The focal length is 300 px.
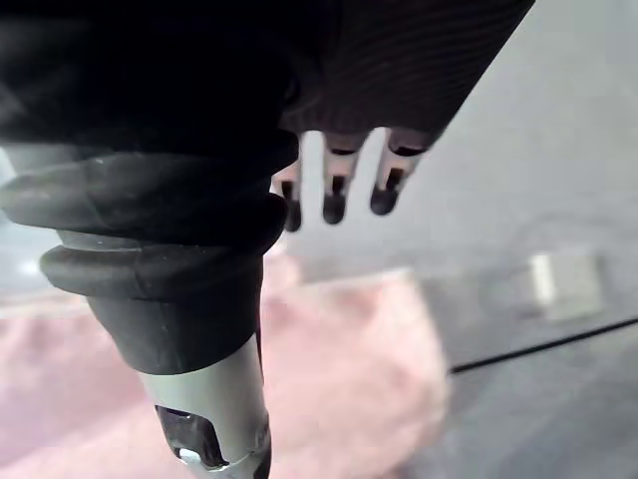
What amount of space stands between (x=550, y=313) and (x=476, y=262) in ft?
0.456

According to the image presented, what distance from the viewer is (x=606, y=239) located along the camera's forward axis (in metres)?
0.447

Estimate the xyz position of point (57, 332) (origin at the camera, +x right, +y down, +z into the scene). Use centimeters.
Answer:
(-19.2, 6.1, 22.7)

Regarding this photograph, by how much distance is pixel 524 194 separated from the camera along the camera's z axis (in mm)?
413

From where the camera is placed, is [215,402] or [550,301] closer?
[215,402]

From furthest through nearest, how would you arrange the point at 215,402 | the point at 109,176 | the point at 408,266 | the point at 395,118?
the point at 408,266
the point at 395,118
the point at 215,402
the point at 109,176

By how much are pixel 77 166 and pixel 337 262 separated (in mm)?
301

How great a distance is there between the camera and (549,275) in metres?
0.416

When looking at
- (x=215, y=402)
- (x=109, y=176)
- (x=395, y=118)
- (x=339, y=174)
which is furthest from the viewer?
(x=339, y=174)

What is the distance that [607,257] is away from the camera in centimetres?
44.5

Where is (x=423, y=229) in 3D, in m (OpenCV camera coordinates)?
(0.139, -0.028, 0.371)

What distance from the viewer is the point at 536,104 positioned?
42.7 cm

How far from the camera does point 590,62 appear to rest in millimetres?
461

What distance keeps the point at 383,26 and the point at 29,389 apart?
12.03 inches

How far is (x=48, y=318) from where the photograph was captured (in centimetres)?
23.0

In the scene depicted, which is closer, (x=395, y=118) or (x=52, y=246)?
(x=395, y=118)

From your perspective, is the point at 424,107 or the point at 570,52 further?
the point at 570,52

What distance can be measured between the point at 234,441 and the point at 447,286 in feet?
1.145

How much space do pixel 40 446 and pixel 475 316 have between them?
44.6 cm

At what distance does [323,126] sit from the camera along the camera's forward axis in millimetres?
106

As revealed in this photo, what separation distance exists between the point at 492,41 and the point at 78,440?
33.3 cm

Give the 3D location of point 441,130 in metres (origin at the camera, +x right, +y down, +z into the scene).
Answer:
(0.048, -0.045, 0.111)

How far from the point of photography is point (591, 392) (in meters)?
0.422
